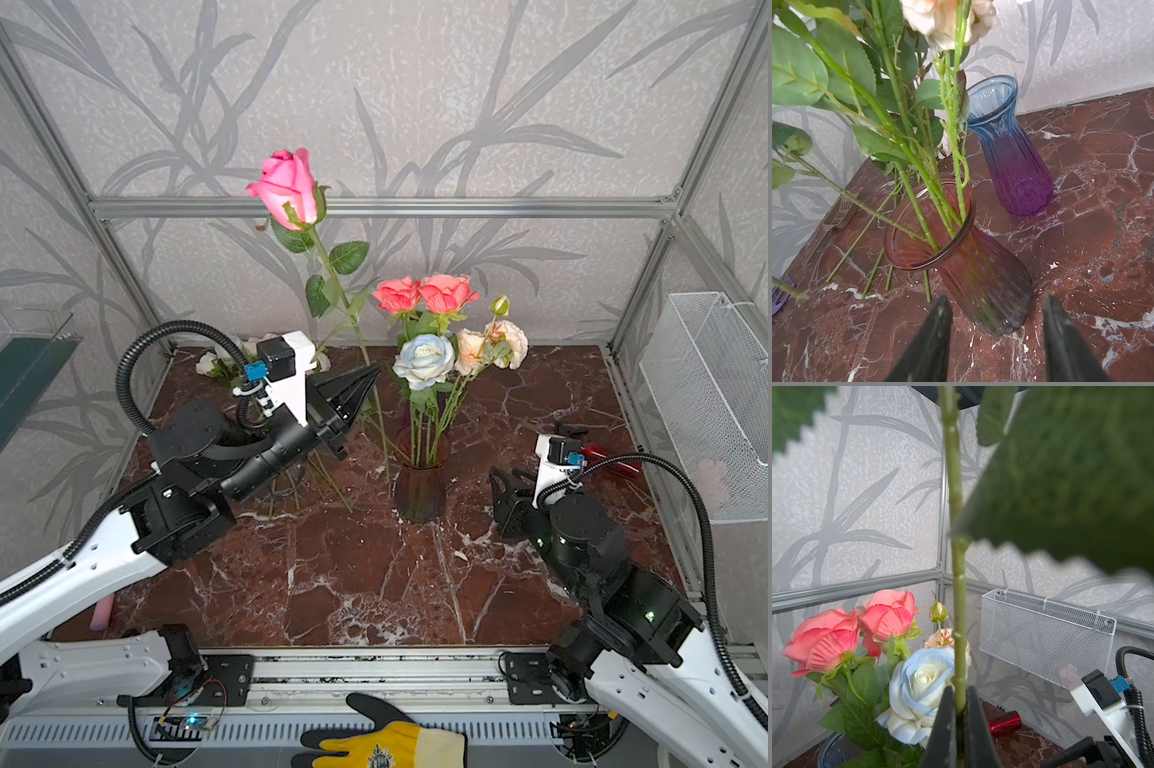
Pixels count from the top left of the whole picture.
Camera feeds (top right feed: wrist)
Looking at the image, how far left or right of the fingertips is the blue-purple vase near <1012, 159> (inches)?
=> For the blue-purple vase near <1012, 159>: 1.3 in right.
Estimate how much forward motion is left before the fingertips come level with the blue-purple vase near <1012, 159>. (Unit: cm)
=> Approx. 27.9 cm.
